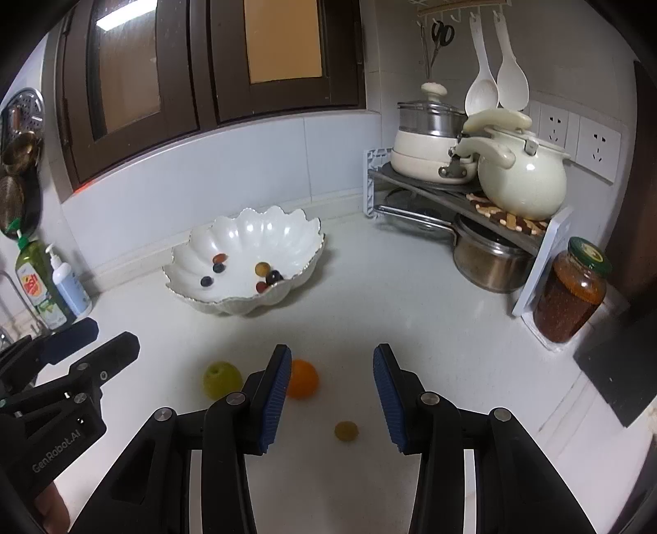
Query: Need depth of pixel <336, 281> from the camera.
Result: 16.4 inches
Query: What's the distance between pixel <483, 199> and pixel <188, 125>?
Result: 23.5 inches
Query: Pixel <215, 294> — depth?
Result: 15.5 inches
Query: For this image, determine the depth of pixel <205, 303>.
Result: 11.8 inches
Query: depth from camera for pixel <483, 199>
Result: 13.7 inches
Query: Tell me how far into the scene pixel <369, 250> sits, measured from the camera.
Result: 18.9 inches
